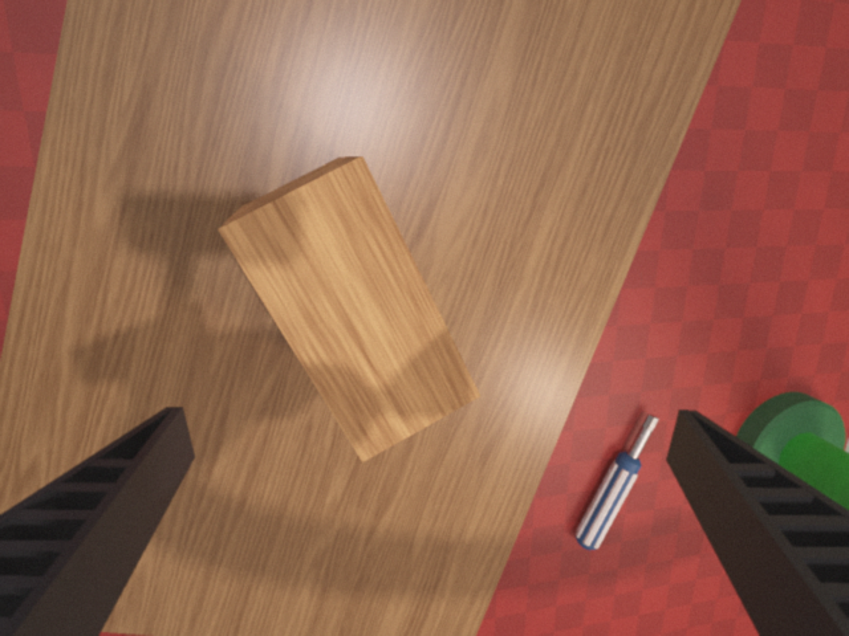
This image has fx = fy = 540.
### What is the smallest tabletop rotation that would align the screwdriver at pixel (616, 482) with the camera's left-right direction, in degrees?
approximately 66°

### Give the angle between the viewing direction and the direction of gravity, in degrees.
approximately 21°

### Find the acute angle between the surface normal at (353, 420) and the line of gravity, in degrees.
approximately 0°

